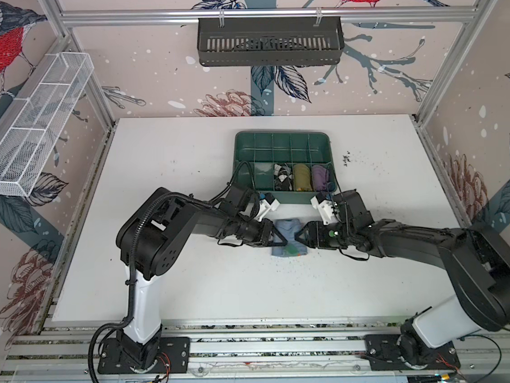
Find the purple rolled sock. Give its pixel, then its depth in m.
(320, 174), 0.987 m
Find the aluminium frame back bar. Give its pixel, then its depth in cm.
(449, 16), 93.6 cm
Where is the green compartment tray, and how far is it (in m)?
(312, 148), 1.129 m
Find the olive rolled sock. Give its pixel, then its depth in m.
(302, 177), 0.986 m
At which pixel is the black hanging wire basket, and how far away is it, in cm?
(239, 41), 107.5 cm
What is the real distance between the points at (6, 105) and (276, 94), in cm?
80.0
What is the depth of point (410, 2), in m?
0.941
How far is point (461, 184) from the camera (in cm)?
104.3
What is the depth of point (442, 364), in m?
0.715
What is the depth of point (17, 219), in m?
0.797
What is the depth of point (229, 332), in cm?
78.2
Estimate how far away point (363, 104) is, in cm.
122.2
